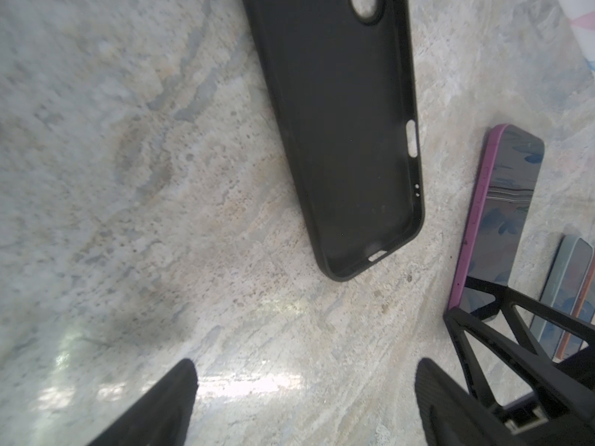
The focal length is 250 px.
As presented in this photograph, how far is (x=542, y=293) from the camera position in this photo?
10.79 inches

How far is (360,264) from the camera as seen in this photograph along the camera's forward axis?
0.454 ft

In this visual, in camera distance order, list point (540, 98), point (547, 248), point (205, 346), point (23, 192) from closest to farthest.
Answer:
1. point (23, 192)
2. point (205, 346)
3. point (540, 98)
4. point (547, 248)

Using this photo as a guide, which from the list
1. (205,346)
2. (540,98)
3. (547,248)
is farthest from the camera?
(547,248)

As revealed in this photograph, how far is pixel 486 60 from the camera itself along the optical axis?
0.166m

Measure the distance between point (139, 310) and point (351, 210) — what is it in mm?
104

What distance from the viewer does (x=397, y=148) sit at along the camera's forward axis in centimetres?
14.0

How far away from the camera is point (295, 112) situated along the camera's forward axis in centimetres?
11.1

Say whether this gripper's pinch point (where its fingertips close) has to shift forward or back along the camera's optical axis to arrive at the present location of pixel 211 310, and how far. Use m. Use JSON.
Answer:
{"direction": "forward", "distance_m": 0.018}

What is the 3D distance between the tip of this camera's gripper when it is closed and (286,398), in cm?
5.9

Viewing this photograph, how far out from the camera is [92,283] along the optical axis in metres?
0.091

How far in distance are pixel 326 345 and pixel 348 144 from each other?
0.106 m

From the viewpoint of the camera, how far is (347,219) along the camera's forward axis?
133 mm

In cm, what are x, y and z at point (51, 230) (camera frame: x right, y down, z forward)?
(-8.0, 0.2, 8.4)

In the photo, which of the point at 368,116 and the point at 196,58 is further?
the point at 368,116

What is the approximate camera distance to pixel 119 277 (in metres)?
0.095

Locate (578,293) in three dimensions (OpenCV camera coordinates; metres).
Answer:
(0.349, 0.082, 0.295)

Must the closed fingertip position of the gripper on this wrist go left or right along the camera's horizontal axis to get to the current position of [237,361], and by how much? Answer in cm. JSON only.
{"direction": "left", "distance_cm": 3.1}

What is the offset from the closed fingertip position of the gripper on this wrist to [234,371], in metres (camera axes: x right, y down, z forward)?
(-0.033, 0.014, 0.027)

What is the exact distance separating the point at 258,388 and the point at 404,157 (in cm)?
14.3

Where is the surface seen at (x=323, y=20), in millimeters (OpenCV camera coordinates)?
(11, -82, 110)

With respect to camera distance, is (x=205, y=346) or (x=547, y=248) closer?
(x=205, y=346)

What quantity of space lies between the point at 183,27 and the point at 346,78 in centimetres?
7.0

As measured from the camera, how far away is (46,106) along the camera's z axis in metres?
0.080

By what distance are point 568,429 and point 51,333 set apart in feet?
0.762

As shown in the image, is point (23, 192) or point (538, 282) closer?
point (23, 192)

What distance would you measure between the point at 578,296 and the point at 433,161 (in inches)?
12.80
